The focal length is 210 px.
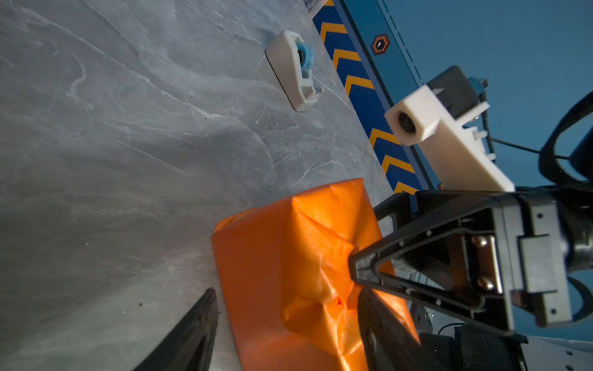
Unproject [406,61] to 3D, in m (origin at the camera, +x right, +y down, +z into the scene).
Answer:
(0.299, -0.285, 0.528)

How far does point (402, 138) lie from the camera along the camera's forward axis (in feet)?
0.561

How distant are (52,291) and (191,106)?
0.183m

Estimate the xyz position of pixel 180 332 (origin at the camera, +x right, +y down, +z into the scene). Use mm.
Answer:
(-36, 46, 68)

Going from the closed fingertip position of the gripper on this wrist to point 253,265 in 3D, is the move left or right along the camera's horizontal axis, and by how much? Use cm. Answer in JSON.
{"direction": "left", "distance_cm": 2.6}

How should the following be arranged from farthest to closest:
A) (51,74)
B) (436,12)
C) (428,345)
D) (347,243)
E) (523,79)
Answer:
(436,12) → (523,79) → (428,345) → (51,74) → (347,243)

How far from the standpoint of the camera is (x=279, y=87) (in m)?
0.361

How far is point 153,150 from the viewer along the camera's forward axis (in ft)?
0.638

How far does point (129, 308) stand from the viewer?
150 millimetres

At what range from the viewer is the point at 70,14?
0.184 metres

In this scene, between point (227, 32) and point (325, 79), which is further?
point (325, 79)

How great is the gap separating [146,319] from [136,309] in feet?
0.033

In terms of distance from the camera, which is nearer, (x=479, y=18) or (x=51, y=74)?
(x=51, y=74)

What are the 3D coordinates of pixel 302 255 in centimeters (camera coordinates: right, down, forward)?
(0.8, 3.9, 11.9)

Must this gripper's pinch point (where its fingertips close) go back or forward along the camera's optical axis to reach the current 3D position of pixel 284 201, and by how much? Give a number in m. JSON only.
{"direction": "forward", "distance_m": 0.033}

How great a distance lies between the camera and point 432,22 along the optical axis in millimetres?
483

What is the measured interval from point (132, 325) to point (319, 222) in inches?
5.94

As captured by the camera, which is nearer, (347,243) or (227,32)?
(347,243)

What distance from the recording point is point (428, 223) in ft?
0.389

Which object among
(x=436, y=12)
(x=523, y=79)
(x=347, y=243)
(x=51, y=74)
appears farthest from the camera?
(x=436, y=12)

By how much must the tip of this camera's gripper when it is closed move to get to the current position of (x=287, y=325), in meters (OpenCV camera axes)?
(0.000, 0.029, 0.029)

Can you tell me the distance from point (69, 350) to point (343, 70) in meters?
0.705

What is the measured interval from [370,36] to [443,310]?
63.2 cm

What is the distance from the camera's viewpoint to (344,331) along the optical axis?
4.49 inches

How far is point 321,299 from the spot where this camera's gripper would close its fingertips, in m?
0.028

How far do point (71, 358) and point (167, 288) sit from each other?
0.058 m

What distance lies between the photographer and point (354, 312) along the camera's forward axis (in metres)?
0.120
